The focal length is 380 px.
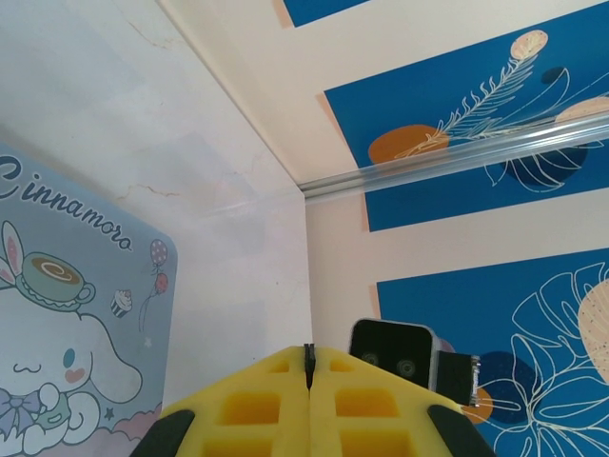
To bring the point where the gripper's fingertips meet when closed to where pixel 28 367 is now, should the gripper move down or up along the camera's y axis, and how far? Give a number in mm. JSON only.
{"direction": "down", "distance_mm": 23}

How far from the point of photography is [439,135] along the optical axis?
0.742m

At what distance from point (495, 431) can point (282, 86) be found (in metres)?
0.650

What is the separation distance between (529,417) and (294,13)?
69.4cm

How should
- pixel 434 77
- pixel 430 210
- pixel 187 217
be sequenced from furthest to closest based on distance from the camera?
pixel 430 210, pixel 434 77, pixel 187 217

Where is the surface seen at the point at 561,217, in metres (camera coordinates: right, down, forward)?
(0.472, -0.016, 0.682)

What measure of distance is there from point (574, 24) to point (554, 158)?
272 mm

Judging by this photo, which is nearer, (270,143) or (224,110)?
(224,110)

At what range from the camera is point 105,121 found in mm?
319

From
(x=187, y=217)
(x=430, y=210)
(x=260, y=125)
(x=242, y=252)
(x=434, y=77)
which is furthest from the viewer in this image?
(x=430, y=210)

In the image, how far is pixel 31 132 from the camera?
252 mm

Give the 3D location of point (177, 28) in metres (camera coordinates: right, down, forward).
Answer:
(-0.166, -0.258, 0.482)

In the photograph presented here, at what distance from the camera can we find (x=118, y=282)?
203 millimetres

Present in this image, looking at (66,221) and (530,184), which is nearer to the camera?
(66,221)

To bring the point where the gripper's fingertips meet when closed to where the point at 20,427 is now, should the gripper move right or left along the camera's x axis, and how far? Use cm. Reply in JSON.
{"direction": "left", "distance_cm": 11.3}

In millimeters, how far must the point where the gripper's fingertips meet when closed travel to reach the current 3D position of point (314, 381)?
22

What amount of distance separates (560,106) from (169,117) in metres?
0.681

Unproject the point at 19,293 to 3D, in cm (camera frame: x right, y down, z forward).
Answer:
(-11.9, 2.8, 15.4)

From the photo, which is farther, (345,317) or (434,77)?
(345,317)

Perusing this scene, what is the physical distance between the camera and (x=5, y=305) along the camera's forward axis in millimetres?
148

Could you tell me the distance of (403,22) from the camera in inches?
20.22

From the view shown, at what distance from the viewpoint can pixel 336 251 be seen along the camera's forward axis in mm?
808

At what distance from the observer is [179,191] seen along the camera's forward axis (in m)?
0.401

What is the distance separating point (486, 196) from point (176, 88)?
1.995 feet

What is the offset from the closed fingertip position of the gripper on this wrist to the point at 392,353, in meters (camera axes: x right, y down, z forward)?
(0.042, 0.029, 0.092)

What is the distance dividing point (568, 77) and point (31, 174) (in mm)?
755

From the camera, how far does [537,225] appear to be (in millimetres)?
691
